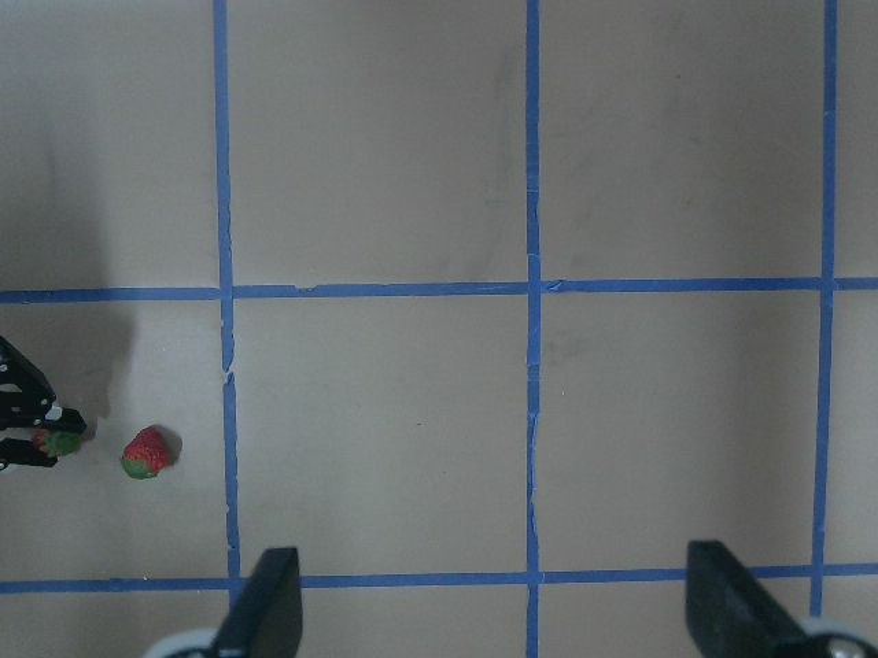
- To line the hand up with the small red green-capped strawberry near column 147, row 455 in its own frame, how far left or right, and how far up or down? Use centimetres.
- left by 24.0 centimeters, down by 7.2 centimeters
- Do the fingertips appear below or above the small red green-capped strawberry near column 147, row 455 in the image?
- below
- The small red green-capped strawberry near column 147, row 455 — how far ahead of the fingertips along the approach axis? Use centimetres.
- around 31.8 centimeters
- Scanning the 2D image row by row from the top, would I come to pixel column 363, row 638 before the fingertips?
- no
